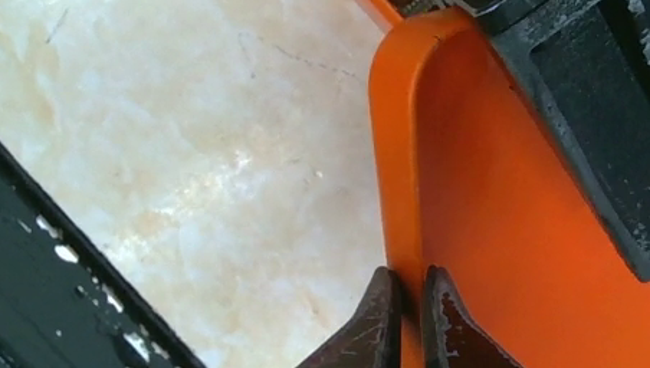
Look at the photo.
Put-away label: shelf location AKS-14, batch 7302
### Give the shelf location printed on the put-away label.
AKS-14

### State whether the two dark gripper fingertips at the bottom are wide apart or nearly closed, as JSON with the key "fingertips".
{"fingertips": "nearly closed"}

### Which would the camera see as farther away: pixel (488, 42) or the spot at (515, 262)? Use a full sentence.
Ranking pixel (488, 42) and the spot at (515, 262) by depth, the farther comes out as the spot at (515, 262).

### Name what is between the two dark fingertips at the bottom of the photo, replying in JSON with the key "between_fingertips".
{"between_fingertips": "edge of an orange object"}

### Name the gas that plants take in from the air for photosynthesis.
Carbon dioxide

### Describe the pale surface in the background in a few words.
Cream, marble-patterned surface

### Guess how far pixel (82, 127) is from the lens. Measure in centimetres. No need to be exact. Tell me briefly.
The range from the camera to pixel (82, 127) is 34 cm.

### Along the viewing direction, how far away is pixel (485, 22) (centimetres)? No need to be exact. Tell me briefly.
Along the camera's viewing axis, pixel (485, 22) is 10 cm out.

